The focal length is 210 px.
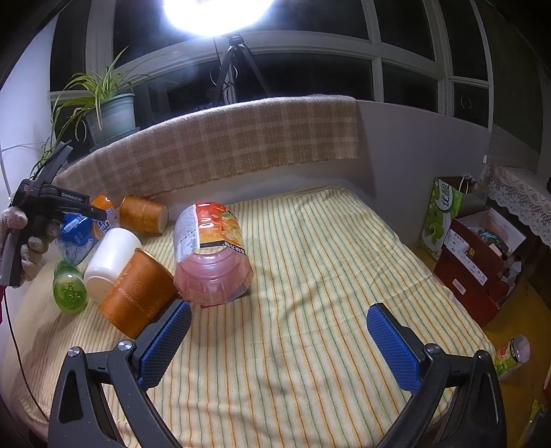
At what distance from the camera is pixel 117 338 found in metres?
0.18

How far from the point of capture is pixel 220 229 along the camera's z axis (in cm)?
20.4

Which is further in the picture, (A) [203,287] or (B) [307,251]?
(B) [307,251]

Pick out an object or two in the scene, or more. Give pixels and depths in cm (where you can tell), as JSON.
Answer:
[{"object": "white cup", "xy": [110, 258], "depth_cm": 20.8}, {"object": "pink drink bottle", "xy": [209, 252], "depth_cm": 17.9}, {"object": "striped cloth", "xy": [310, 276], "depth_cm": 23.9}, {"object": "green bottle", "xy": [69, 291]}, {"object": "plaid blanket", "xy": [224, 144], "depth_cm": 34.3}]

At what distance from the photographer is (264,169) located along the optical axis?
387 millimetres

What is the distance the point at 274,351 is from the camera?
0.17 meters

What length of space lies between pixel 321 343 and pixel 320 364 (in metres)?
0.02

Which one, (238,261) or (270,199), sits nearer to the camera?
(238,261)

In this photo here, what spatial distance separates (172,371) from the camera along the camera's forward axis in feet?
0.51

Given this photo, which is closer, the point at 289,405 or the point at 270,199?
the point at 289,405

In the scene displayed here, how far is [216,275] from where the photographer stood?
0.640ft

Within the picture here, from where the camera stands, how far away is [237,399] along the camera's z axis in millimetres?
135

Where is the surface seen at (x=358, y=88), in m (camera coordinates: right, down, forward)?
(0.500, -0.932, 0.995)

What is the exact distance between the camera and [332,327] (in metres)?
0.18

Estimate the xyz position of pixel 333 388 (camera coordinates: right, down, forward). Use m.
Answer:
(0.045, 0.119, 0.135)

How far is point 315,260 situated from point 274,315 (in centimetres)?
8.9

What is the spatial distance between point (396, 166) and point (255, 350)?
50.0cm

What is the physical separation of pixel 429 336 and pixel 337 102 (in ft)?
1.31
